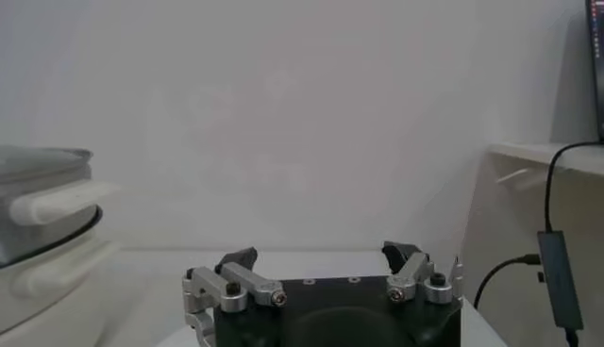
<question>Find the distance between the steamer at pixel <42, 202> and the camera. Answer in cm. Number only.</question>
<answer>25.9</answer>
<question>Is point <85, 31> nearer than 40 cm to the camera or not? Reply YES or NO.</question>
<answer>NO</answer>
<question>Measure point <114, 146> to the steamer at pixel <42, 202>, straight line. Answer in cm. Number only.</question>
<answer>37.6</answer>
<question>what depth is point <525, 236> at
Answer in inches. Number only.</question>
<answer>21.1</answer>
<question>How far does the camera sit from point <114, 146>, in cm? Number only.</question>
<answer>59.6</answer>
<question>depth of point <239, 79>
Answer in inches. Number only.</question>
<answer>22.1</answer>
